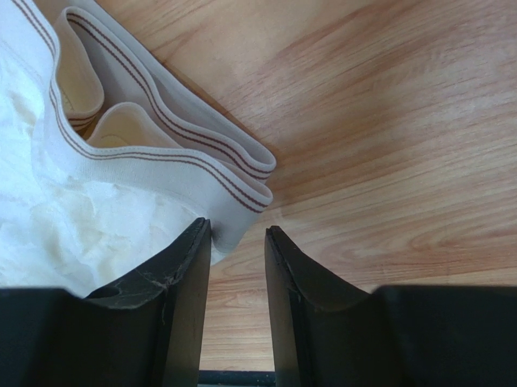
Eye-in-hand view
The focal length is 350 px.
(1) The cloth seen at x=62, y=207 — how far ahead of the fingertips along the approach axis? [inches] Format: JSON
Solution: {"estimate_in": 1.5}
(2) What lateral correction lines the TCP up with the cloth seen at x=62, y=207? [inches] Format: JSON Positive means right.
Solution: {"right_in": -4.0}
